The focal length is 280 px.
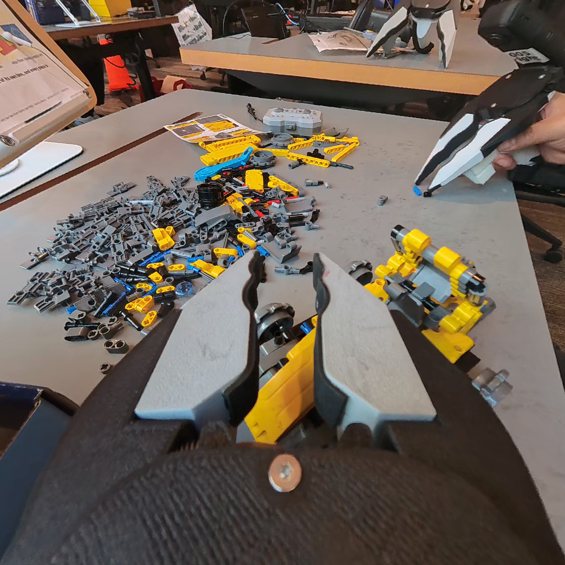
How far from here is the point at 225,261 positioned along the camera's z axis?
266 millimetres

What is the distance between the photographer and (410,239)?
134 mm

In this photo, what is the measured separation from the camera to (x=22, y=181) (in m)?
0.384

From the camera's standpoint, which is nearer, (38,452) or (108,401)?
(108,401)

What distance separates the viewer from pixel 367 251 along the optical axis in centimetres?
28.6

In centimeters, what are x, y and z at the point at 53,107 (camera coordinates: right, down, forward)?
(-30.5, -23.6, 37.4)

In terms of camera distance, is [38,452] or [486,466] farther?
[38,452]

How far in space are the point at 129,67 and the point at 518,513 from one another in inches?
150.96

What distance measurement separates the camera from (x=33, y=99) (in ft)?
1.156

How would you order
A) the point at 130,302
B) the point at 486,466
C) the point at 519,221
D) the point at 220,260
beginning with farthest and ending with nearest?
the point at 519,221 > the point at 220,260 > the point at 130,302 > the point at 486,466

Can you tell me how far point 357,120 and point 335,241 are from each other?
40.0 centimetres

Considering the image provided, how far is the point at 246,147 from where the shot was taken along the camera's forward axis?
1.401 ft

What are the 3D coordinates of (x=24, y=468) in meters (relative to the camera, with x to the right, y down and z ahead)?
(-0.115, 0.083, 0.127)

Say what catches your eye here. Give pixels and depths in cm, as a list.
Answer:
- printed sheet (13, 70): 34.7 cm
- printed leaflet (205, 126): 53.8 cm
- grey table (421, 208): 33.8 cm

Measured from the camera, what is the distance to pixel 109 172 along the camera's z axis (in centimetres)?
41.0

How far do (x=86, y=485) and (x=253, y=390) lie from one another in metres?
0.037

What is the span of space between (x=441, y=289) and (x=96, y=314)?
0.255 metres

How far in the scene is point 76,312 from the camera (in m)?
0.227
